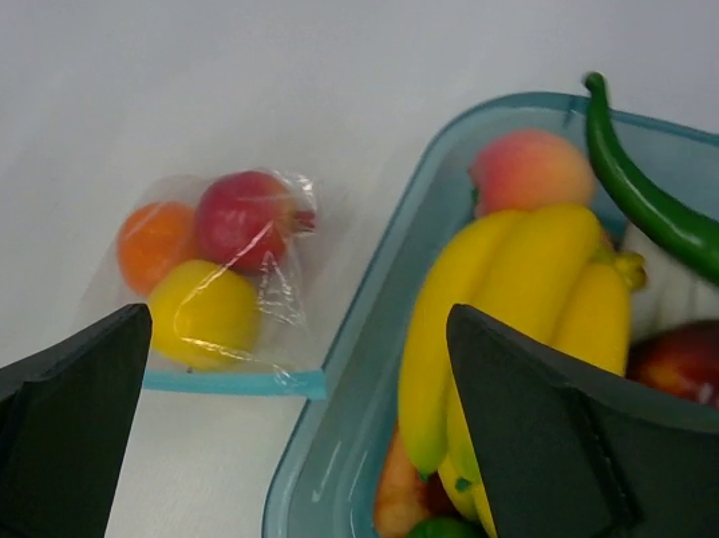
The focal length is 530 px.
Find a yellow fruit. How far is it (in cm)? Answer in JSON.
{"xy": [206, 316], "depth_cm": 33.8}
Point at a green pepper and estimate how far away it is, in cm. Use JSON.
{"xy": [682, 230], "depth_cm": 29.7}
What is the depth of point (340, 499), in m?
0.354
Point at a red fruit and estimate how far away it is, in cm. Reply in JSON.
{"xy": [248, 216], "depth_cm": 35.2}
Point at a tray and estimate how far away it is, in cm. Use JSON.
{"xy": [319, 454], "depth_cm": 30.2}
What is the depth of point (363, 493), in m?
0.351
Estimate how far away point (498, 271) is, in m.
0.258
